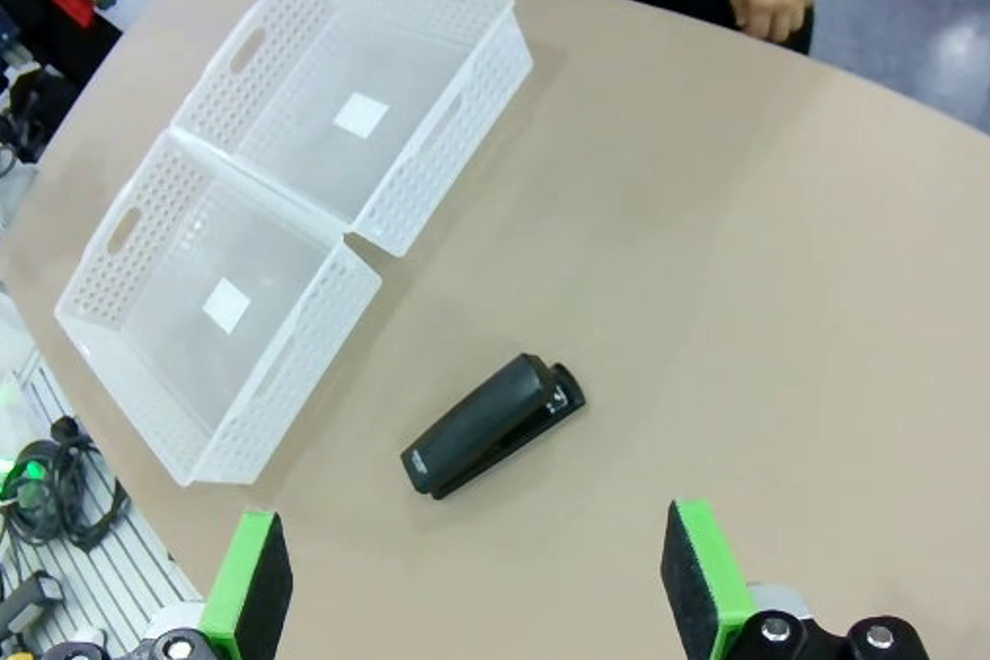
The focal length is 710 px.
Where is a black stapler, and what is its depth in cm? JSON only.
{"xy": [528, 395], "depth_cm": 41.6}
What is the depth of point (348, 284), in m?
0.506
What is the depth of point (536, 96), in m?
0.539
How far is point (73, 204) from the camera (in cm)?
81.1
